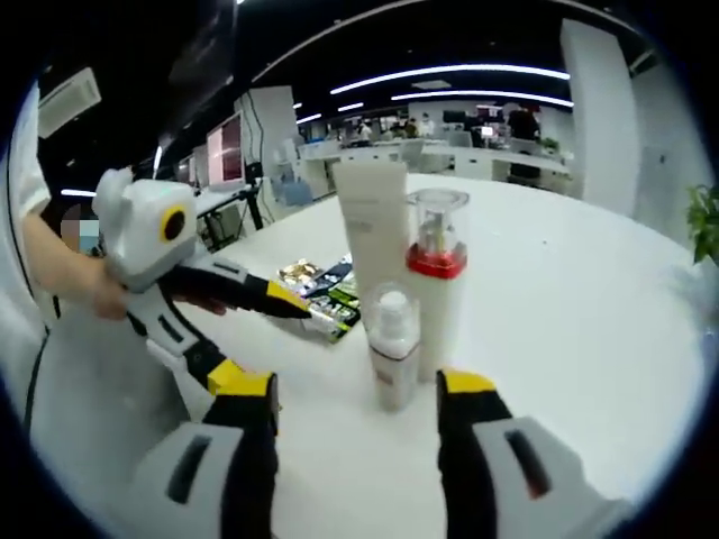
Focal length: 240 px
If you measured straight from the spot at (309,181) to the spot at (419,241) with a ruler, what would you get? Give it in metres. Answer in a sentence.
They're about 3.75 m apart.
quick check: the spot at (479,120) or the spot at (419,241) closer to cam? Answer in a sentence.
The spot at (419,241) is the nearer one.
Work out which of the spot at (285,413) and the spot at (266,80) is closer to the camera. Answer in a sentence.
The closer one is the spot at (285,413).
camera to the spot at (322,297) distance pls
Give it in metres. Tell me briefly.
0.33 m.
